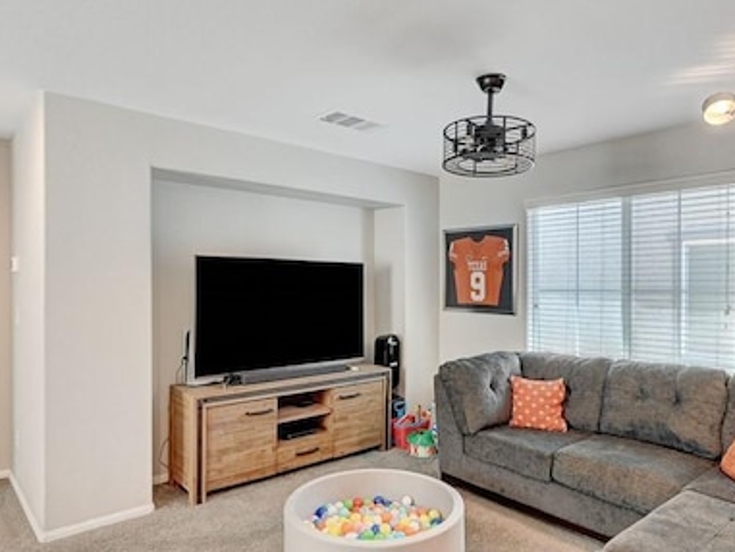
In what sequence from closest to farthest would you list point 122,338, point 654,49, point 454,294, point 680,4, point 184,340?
1. point 680,4
2. point 654,49
3. point 122,338
4. point 184,340
5. point 454,294

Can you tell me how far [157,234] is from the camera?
3.79 meters

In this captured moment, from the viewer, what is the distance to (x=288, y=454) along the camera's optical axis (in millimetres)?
3759

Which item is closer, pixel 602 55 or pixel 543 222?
pixel 602 55

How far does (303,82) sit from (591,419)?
2.63 m

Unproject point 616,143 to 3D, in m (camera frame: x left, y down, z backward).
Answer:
(-1.81, -0.95, -3.75)

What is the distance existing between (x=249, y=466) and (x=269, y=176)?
2014mm

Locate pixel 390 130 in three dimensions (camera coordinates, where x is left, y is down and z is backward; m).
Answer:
(-0.17, -0.98, -3.58)

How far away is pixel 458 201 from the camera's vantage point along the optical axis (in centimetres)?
483

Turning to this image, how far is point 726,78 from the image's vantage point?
8.49 ft

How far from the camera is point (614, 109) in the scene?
3095mm

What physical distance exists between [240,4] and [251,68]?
1.97 feet

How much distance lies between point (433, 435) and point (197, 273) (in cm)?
220

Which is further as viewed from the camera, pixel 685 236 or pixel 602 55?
pixel 685 236

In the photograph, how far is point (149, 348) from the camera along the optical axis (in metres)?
3.28

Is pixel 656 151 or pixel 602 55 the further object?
pixel 656 151

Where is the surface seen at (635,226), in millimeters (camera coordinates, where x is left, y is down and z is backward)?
(-1909, -345, -3655)

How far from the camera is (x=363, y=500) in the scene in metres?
2.92

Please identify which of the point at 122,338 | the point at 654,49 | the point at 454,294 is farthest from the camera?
the point at 454,294

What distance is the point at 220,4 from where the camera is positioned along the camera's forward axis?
2.01 metres

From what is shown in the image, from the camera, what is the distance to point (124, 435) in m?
3.16

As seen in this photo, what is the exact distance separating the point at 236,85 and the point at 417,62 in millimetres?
991

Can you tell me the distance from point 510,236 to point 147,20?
313cm
